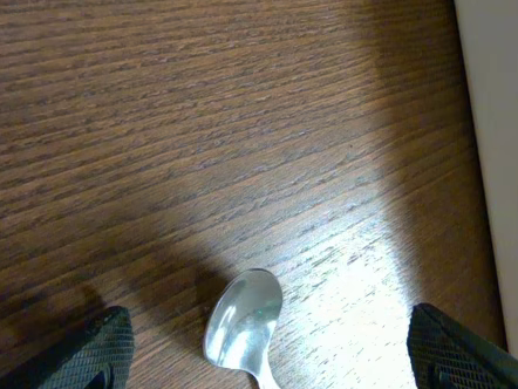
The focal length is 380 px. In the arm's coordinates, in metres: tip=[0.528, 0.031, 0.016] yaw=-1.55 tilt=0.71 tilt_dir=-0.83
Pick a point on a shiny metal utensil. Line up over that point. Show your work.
Shiny metal utensil: pixel (250, 305)
Going straight down, the gripper lands at: (236, 305)
Gap right in the picture ≈ 0.005 m
Gap up in the picture ≈ 0.000 m
Picture right, in the arm's axes = (cos(yaw), sin(yaw)) = (cos(-1.55), sin(-1.55)) = (0.021, -1.000)
Picture up, in the arm's axes = (-sin(yaw), cos(yaw)) = (1.000, 0.021)
Move = gap right × picture right + gap up × picture up = 0.005 × (0.021, -1.000) + 0.000 × (1.000, 0.021) = (0.000, -0.005) m
New position = tip + move = (0.528, 0.031) + (0.000, -0.005) = (0.528, 0.026) m
Length of the move = √(0.000² + (-0.005)²) = 0.005 m
Lined up before moving (within 0.02 m)? 0.005 < 0.02, so yes
